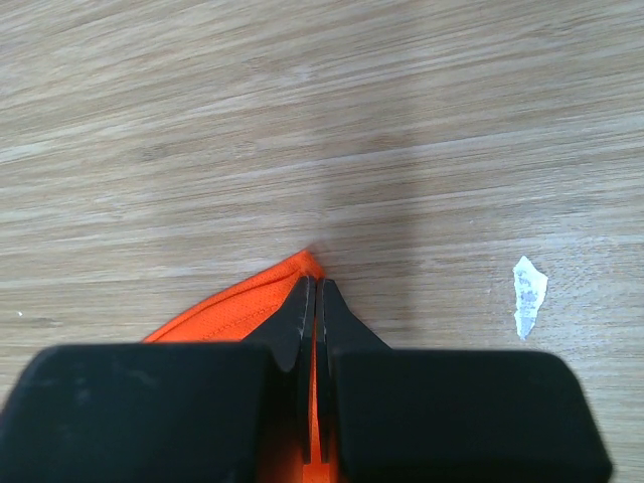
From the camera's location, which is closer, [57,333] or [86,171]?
[86,171]

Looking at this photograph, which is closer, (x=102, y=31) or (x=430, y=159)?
(x=430, y=159)

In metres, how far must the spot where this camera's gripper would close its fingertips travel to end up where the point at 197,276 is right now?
0.055

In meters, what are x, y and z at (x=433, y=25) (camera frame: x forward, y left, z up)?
(0.123, -0.035, 0.068)

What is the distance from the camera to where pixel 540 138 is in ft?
0.400

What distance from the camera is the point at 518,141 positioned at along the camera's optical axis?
0.406 ft

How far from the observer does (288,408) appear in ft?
0.169

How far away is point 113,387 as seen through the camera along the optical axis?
0.033m

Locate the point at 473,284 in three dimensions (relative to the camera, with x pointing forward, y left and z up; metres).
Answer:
(0.137, -0.052, -0.015)

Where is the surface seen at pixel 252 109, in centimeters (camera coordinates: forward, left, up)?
(14.6, 2.7, 4.9)

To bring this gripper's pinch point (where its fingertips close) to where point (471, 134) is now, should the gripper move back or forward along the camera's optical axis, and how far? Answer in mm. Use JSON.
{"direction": "back", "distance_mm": 22}

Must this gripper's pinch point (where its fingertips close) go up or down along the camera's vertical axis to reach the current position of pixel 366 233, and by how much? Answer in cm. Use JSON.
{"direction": "up", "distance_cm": 2.1}

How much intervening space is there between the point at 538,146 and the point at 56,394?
5.28 inches

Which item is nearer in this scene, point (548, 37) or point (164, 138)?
point (548, 37)

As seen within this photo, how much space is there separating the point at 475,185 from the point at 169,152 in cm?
11.8

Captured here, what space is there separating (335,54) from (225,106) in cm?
4.5

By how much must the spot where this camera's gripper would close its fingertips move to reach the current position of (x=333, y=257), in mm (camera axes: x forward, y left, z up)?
(0, -7, 12)

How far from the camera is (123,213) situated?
0.172 meters

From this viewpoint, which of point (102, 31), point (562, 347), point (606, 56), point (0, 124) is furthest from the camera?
point (0, 124)

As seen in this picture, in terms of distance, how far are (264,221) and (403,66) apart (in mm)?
74

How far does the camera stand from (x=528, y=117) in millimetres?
122

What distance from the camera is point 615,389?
0.132 meters

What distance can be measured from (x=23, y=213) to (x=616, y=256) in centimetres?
24.7

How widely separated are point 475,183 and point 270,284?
0.085 metres

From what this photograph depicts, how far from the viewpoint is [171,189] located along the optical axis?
0.163 m

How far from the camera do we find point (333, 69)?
0.135 metres

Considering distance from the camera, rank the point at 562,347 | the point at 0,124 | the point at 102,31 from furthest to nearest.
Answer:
the point at 0,124 > the point at 102,31 > the point at 562,347
